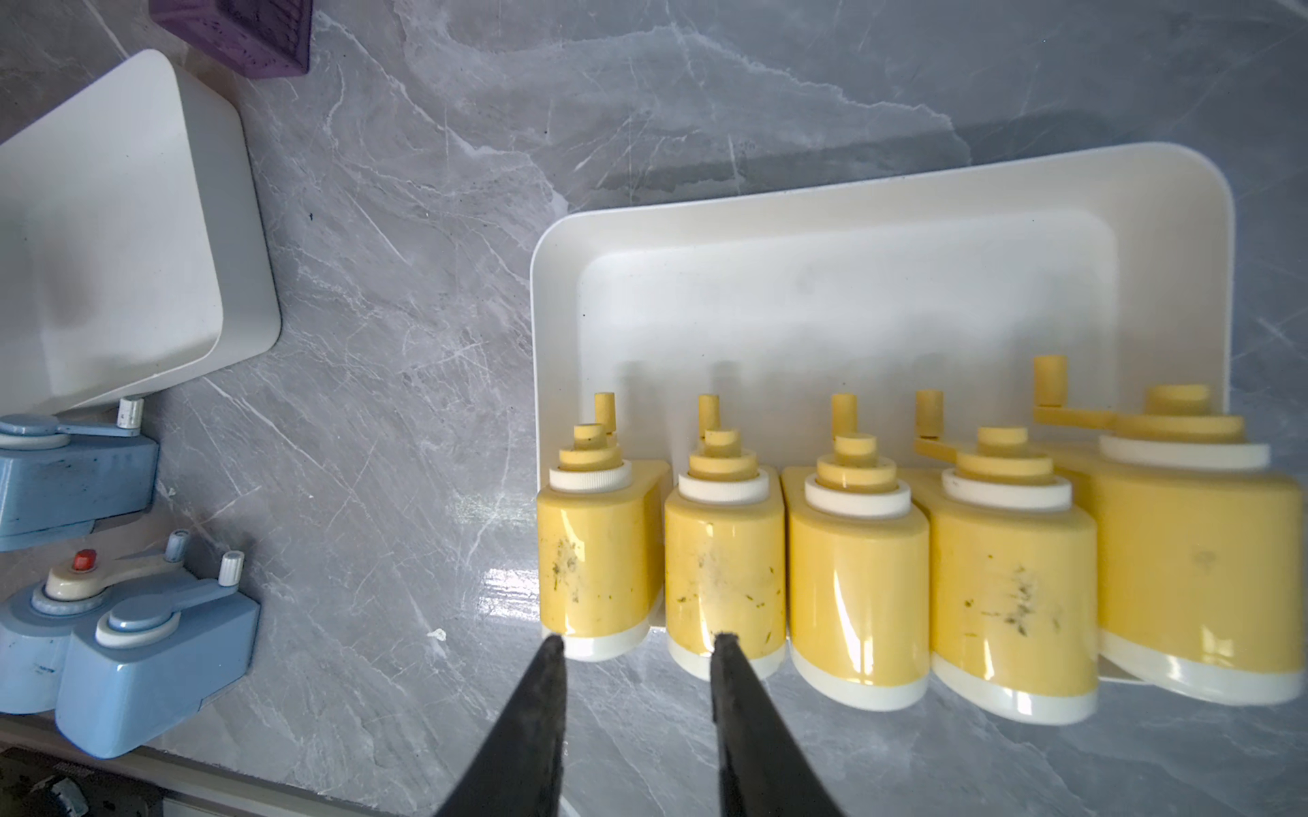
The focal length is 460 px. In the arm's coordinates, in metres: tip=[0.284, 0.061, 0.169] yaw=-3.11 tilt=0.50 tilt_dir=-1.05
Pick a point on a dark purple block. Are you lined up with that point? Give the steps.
Dark purple block: at (252, 35)
Going straight down, the gripper lands at: (693, 545)
Gap right in the picture ≈ -0.279 m
Gap up in the picture ≈ 0.253 m
Picture right, in the arm's axes = (cos(yaw), sin(yaw)) = (cos(-3.11), sin(-3.11)) = (-1.000, -0.032)
Picture up, in the arm's axes = (-sin(yaw), cos(yaw)) = (0.032, -1.000)
Move = gap right · picture right + gap up · picture up = -0.279 · (-1.000, -0.032) + 0.253 · (0.032, -1.000) = (0.287, -0.244) m
Goal = tip + move = (0.284, 0.061) + (0.287, -0.244) = (0.571, -0.183) m
Distance to move = √(0.287² + (-0.244)²) = 0.377 m
Lined up (within 0.02 m)? 0.377 ≥ 0.02, so no
